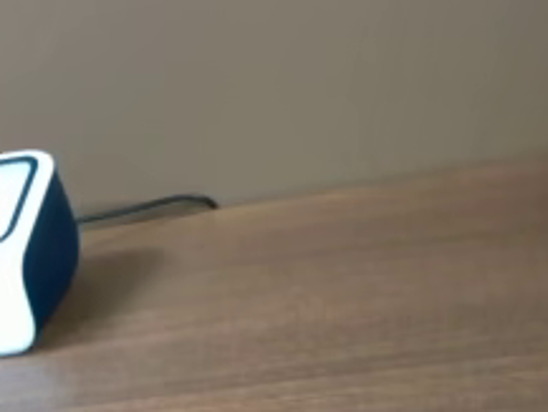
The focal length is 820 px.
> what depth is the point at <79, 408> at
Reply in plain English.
The depth of the point at <79, 408> is 17.1 inches.
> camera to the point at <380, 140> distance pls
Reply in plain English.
Seen from the camera, the point at <380, 140> lies at a depth of 23.8 inches.
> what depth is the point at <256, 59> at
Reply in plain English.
The point at <256, 59> has a depth from the camera of 23.2 inches.
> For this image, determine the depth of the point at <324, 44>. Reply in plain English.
Relative to the camera, the point at <324, 44> sits at a depth of 22.8 inches.
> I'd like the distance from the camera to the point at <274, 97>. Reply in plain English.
Measured from the camera, the point at <274, 97> is 23.6 inches away.
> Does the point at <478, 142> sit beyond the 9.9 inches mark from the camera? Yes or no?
Yes.
